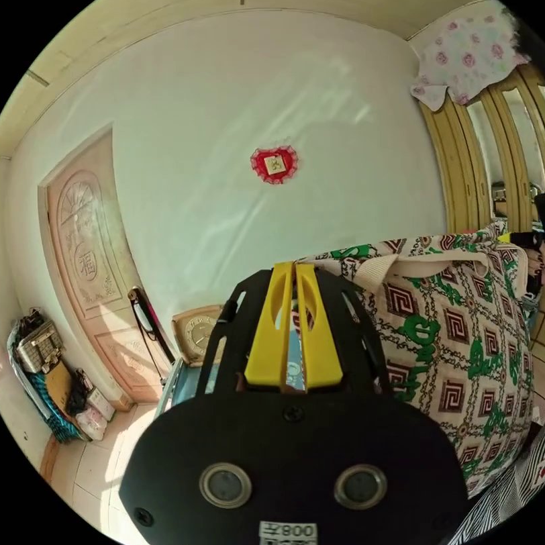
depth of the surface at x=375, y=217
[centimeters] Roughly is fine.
Roughly 126 centimeters.
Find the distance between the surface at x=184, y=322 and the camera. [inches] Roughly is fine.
Roughly 52 inches.
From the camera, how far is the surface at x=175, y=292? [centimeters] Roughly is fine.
About 135 centimeters from the camera.
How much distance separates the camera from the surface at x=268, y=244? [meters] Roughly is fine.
The surface at x=268, y=244 sits about 1.28 meters away.
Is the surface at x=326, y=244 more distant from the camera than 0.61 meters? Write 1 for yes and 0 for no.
1
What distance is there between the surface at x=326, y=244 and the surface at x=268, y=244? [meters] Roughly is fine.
I get 0.42 meters.
